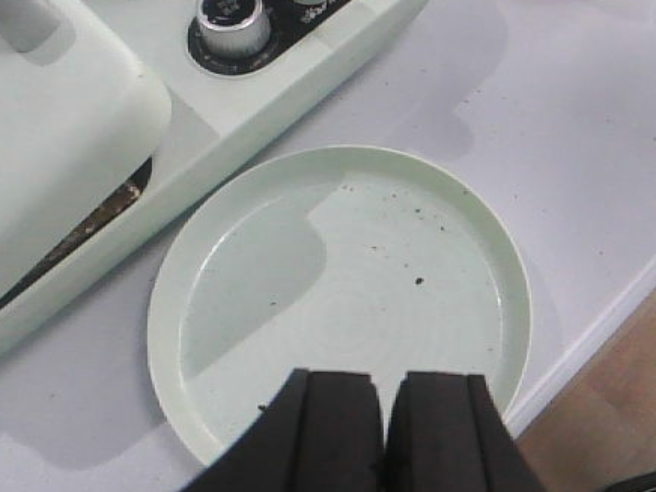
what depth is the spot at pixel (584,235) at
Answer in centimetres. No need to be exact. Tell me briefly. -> Its depth is about 38 cm.
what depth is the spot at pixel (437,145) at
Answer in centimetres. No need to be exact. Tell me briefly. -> Its depth is about 41 cm.
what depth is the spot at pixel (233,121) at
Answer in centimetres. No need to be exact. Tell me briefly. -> Its depth is about 36 cm.
